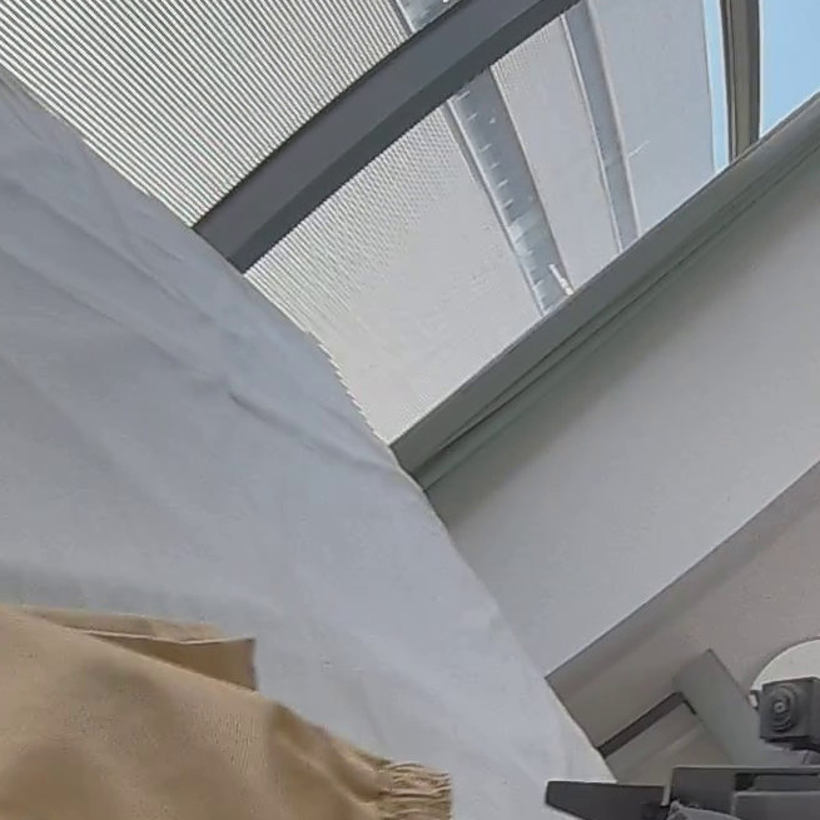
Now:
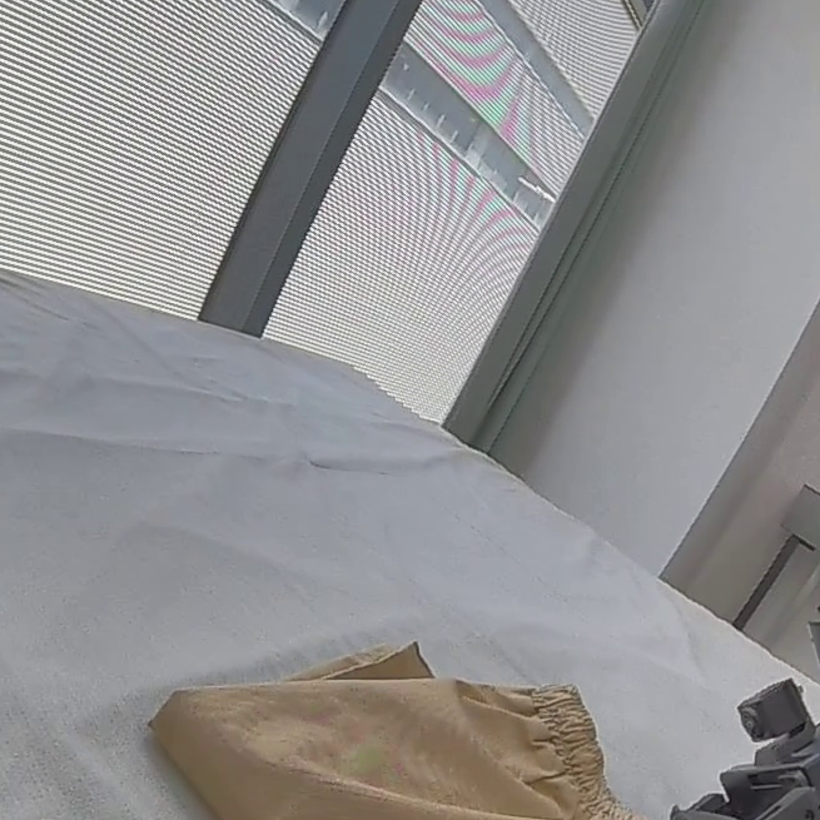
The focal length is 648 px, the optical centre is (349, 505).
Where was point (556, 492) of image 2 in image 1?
[473, 558]
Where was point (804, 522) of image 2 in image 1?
[695, 684]
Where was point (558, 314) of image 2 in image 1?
[539, 391]
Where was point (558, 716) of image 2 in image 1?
[407, 817]
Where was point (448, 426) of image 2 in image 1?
[392, 449]
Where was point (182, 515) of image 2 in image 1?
[25, 354]
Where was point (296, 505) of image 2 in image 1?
[184, 422]
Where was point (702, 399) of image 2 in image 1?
[644, 529]
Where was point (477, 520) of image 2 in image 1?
[386, 543]
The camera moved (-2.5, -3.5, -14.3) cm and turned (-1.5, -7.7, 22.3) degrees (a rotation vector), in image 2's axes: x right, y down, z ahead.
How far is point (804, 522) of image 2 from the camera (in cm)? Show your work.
Match in image 1: (695, 684)
Lens distortion: too large to triangulate
Depth ~ 206.4 cm
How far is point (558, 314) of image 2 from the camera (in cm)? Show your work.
Match in image 1: (539, 391)
Lens distortion: too large to triangulate
Depth ~ 208.5 cm
